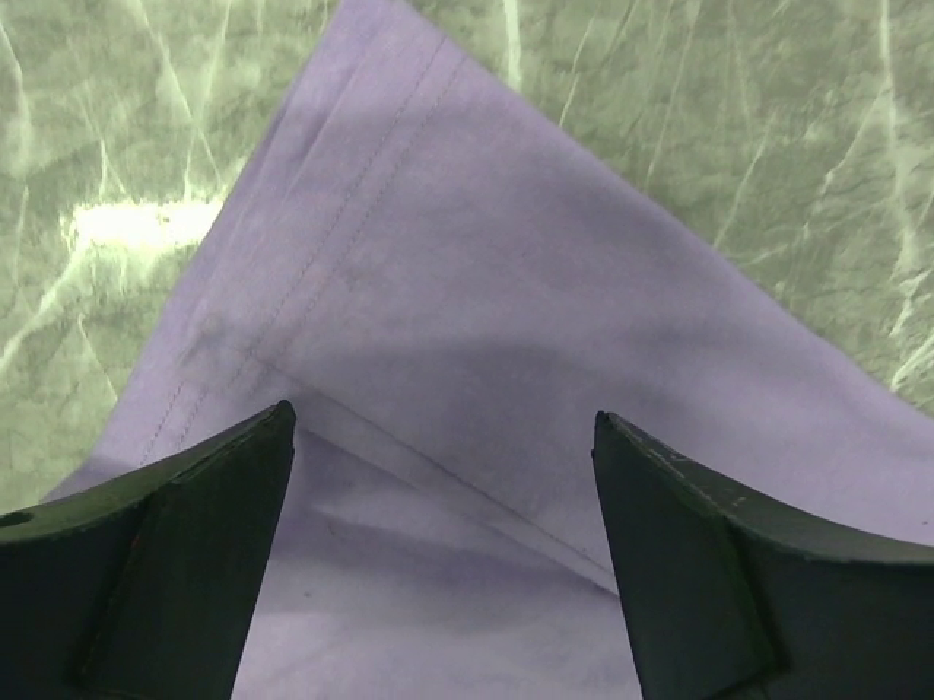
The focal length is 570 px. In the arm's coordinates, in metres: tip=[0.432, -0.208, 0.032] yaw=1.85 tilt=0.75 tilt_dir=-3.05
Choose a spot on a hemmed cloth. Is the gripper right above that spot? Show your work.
Hemmed cloth: pixel (482, 320)
Going straight down, the gripper lands at: (435, 406)
Gap right in the image ≈ 0.013 m
Gap up in the image ≈ 0.025 m
Image right, in the arm's axes = (cos(yaw), sin(yaw)) = (cos(1.85), sin(1.85)) = (-0.276, 0.961)
Image up, in the arm's axes = (-sin(yaw), cos(yaw)) = (-0.961, -0.276)
Move = gap right * image right + gap up * image up = 0.013 * (-0.276, 0.961) + 0.025 * (-0.961, -0.276) = (-0.028, 0.006) m
Goal = tip + move = (0.432, -0.208) + (-0.028, 0.006) = (0.404, -0.202) m
Length of the move = sqrt((-0.028)^2 + 0.006^2) = 0.029 m
Lined up (within 0.02 m)? 0.029 >= 0.02, so no
